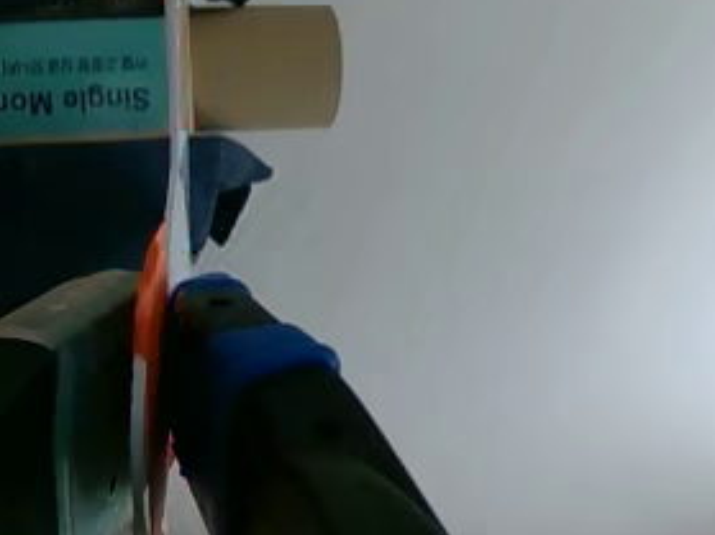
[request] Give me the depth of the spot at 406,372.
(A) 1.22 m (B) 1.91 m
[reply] (B) 1.91 m
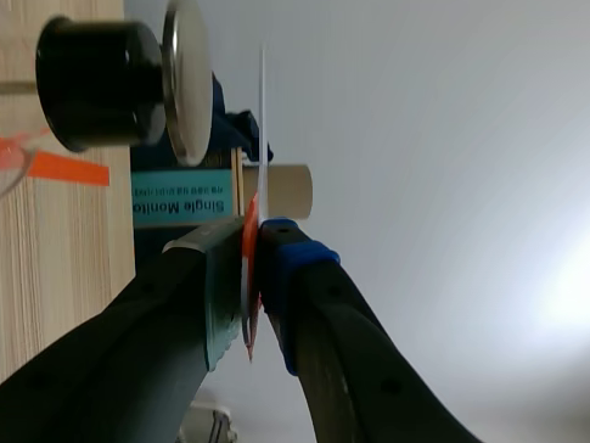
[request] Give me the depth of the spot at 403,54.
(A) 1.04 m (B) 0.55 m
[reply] (A) 1.04 m
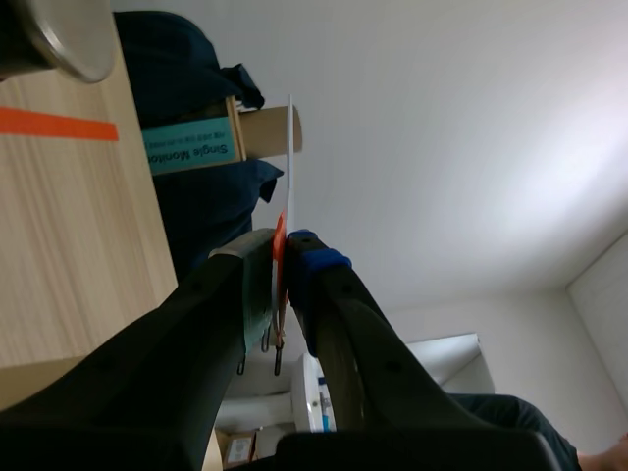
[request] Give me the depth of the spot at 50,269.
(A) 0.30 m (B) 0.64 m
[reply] (A) 0.30 m
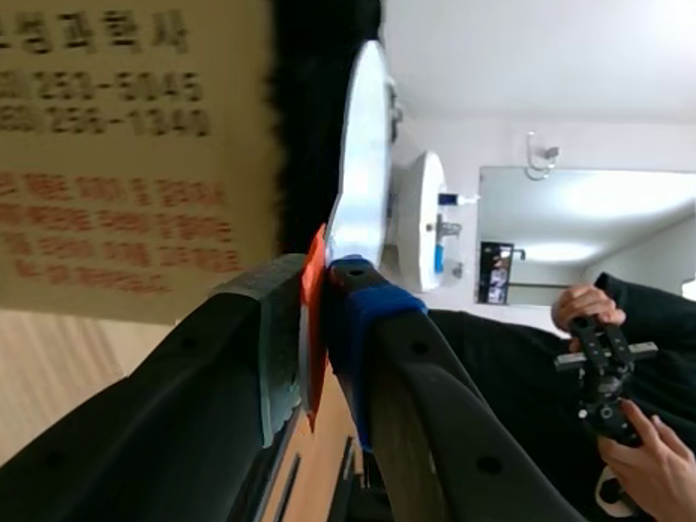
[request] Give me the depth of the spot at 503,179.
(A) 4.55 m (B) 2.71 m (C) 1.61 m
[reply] (B) 2.71 m
